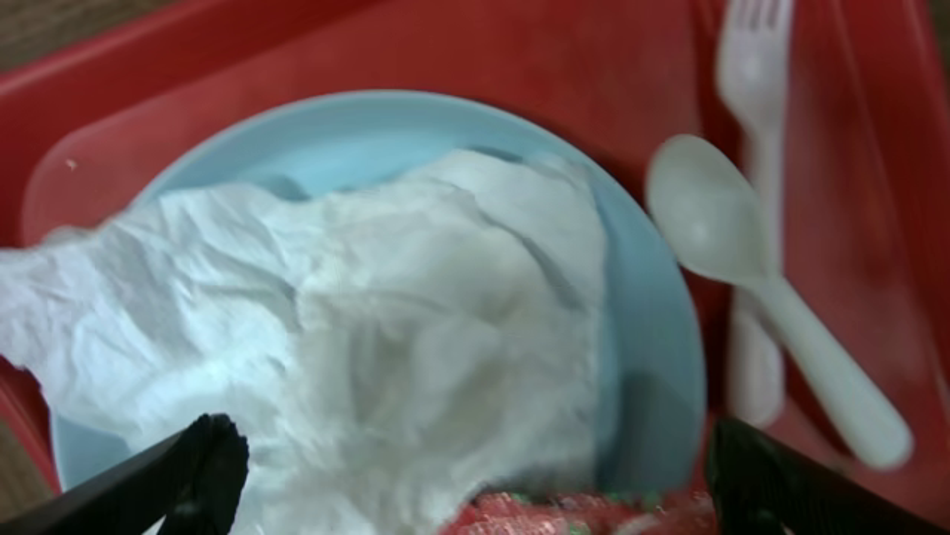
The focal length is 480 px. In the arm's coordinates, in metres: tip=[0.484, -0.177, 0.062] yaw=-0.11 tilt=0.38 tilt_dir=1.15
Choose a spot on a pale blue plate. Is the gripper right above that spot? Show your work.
Pale blue plate: at (652, 342)
Spot straight below the gripper: (451, 360)
Error right in the image ≈ 0.065 m
Error up in the image ≈ 0.005 m
Image right, in the arm's axes = (cos(yaw), sin(yaw)) = (cos(-0.11), sin(-0.11)) = (0.994, -0.110)
Image up, in the arm's axes = (-sin(yaw), cos(yaw)) = (0.110, 0.994)
Move = error right × image right + error up × image up = 0.065 × (0.994, -0.110) + 0.005 × (0.110, 0.994) = (0.065, -0.002) m
Target = tip + move = (0.484, -0.177) + (0.065, -0.002) = (0.549, -0.179) m
Distance to move = √(0.065² + (-0.002)²) = 0.065 m
Lined up (within 0.02 m)? 0.065 ≥ 0.02, so no
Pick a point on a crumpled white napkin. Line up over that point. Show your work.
Crumpled white napkin: at (371, 327)
Spot straight below the gripper: (451, 360)
Error right in the image ≈ -0.024 m
Error up in the image ≈ 0.010 m
Image right, in the arm's axes = (cos(yaw), sin(yaw)) = (cos(-0.11), sin(-0.11)) = (0.994, -0.110)
Image up, in the arm's axes = (-sin(yaw), cos(yaw)) = (0.110, 0.994)
Move = error right × image right + error up × image up = -0.024 × (0.994, -0.110) + 0.010 × (0.110, 0.994) = (-0.023, 0.013) m
Target = tip + move = (0.484, -0.177) + (-0.023, 0.013) = (0.461, -0.164) m
Distance to move = √((-0.023)² + 0.013²) = 0.026 m
Lined up already (within 0.02 m)? 0.026 ≥ 0.02, so no
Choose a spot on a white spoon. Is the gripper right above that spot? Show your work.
White spoon: at (719, 216)
Spot straight below the gripper: (451, 360)
Error right in the image ≈ 0.083 m
Error up in the image ≈ 0.045 m
Image right, in the arm's axes = (cos(yaw), sin(yaw)) = (cos(-0.11), sin(-0.11)) = (0.994, -0.110)
Image up, in the arm's axes = (-sin(yaw), cos(yaw)) = (0.110, 0.994)
Move = error right × image right + error up × image up = 0.083 × (0.994, -0.110) + 0.045 × (0.110, 0.994) = (0.087, 0.036) m
Target = tip + move = (0.484, -0.177) + (0.087, 0.036) = (0.571, -0.141) m
Distance to move = √(0.087² + 0.036²) = 0.094 m
Lined up (within 0.02 m)? 0.094 ≥ 0.02, so no
